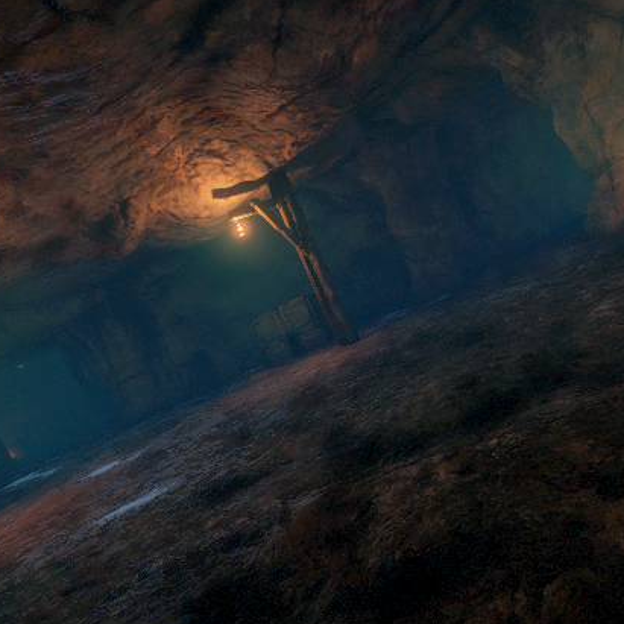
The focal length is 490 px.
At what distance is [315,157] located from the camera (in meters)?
13.2

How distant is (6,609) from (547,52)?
12.0m

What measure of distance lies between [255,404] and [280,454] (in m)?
4.29

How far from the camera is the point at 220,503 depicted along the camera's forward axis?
454cm

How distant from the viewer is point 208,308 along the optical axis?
806 inches

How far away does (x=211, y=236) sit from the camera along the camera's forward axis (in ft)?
49.5

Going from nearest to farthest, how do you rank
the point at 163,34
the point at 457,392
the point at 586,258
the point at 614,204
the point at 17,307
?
the point at 457,392 → the point at 163,34 → the point at 586,258 → the point at 614,204 → the point at 17,307

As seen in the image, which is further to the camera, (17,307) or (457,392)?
(17,307)

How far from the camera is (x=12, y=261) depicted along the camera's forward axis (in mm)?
11774

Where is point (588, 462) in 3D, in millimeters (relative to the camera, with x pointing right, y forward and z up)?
(1317, 2178, -718)

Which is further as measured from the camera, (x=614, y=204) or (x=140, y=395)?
(x=140, y=395)

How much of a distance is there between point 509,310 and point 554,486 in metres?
5.66

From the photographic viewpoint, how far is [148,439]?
1166 cm

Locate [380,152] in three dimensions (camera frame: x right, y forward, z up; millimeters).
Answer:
(2066, 14677, 4655)

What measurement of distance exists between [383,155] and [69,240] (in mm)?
8764

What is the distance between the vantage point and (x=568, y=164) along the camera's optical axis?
1891cm

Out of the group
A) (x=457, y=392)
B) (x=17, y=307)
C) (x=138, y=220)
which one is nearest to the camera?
(x=457, y=392)

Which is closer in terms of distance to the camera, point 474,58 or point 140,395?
point 474,58

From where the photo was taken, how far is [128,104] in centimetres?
764

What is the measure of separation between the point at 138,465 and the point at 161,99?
6.18 meters

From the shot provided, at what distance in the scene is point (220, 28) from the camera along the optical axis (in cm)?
658

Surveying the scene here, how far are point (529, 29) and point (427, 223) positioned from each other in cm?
607

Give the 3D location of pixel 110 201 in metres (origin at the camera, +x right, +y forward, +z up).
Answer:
(-4.27, 10.93, 2.31)
